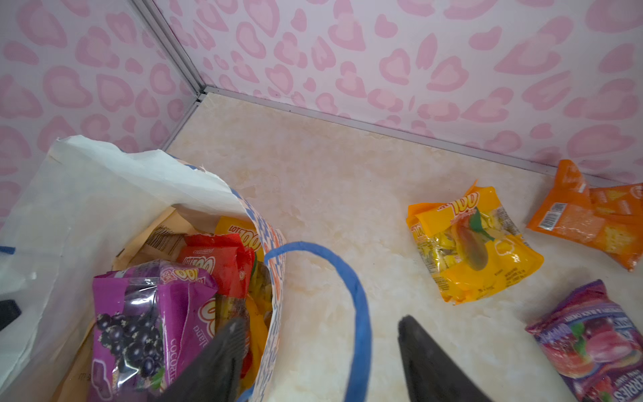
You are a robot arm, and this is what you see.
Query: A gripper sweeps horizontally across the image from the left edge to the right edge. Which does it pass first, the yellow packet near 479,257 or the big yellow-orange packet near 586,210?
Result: the yellow packet
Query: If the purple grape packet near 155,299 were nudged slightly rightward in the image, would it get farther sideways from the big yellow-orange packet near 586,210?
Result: no
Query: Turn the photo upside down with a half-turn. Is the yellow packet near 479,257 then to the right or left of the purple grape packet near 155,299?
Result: left
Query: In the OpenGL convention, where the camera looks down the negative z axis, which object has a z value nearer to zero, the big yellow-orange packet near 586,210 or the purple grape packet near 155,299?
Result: the purple grape packet
